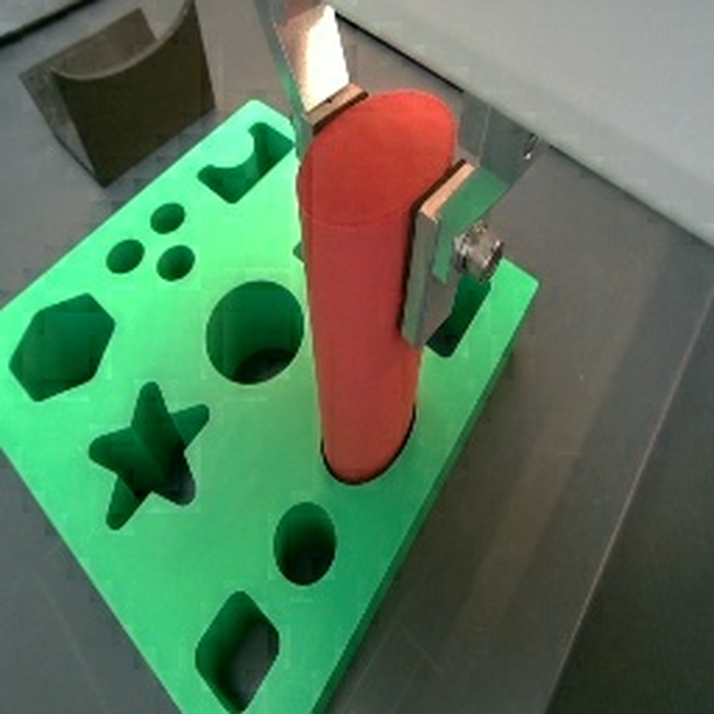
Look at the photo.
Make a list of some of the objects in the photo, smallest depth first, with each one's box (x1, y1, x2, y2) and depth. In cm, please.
1. green shape sorter board: [0, 103, 536, 714], 22.9 cm
2. dark curved block: [22, 0, 215, 184], 33.7 cm

